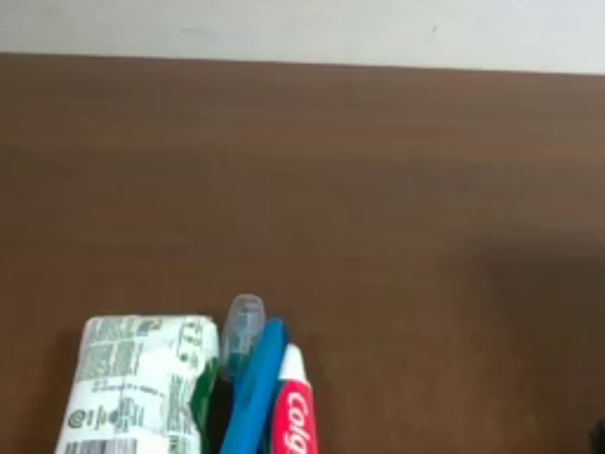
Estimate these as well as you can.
Operator: Need depth of point [318, 311] from the camera. Roughly is fine. Reply in plain English.
Robot: Maybe 15 in.
Operator: Checking: how far is point [401, 102] from my camera right now? Roughly is fine. Reply in plain English.
Robot: 23 in, roughly.
Operator: How far away does point [177, 241] sit from the point where this was shot? Roughly is fine. Reply in plain English.
Robot: Point [177, 241] sits about 16 in away.
Operator: From the camera's point of view, how much farther is point [196, 102] than point [596, 203]? Roughly is fine. Reply in plain English.
Robot: by 3 in
Operator: Is the gap between the camera and point [234, 321] smaller than 30 in?
Robot: Yes.
